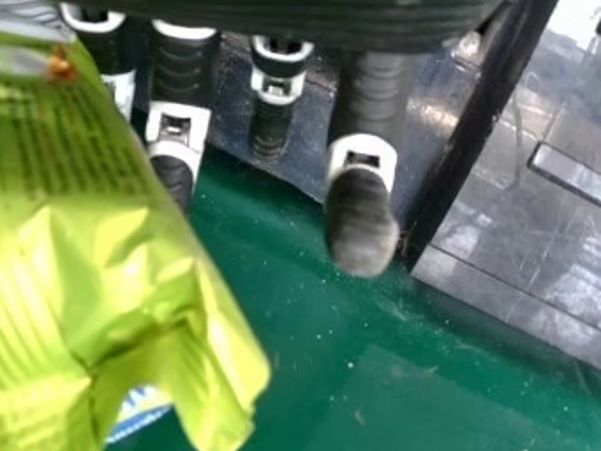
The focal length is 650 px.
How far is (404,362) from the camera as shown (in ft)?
0.568

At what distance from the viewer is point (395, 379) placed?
6.46 inches

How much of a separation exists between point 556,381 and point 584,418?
18mm

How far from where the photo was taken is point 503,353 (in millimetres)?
201

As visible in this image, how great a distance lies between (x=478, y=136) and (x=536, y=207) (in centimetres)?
2.7

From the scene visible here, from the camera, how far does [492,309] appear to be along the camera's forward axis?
0.191m

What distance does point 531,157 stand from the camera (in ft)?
0.584

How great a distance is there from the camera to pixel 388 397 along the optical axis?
0.156 meters

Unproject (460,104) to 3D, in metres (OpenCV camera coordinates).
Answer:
(0.053, -0.038, 0.205)

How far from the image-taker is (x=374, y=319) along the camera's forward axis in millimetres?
188

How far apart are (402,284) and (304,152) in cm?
5.6

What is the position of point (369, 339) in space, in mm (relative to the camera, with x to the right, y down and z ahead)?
(19, 31, 177)

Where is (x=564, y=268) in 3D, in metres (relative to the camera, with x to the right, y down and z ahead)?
(0.079, 0.014, 0.184)

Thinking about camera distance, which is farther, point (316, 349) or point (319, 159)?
point (319, 159)

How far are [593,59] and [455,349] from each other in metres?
0.093

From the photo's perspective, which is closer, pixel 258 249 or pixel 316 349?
pixel 316 349

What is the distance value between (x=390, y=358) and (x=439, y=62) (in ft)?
0.315

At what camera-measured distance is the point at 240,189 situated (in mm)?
225

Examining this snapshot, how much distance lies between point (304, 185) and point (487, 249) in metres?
0.071

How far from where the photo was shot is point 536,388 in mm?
189
